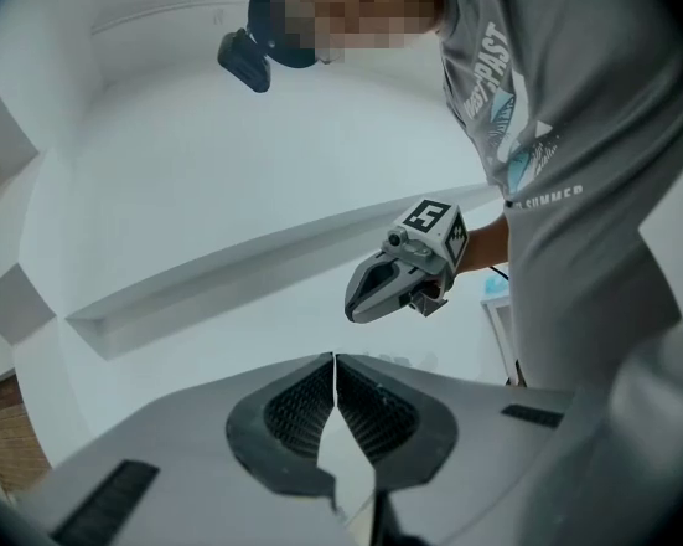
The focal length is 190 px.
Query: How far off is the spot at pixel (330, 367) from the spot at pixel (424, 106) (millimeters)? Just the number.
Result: 1877
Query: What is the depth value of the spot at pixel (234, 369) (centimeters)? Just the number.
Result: 55
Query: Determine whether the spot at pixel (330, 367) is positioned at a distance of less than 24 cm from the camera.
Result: yes
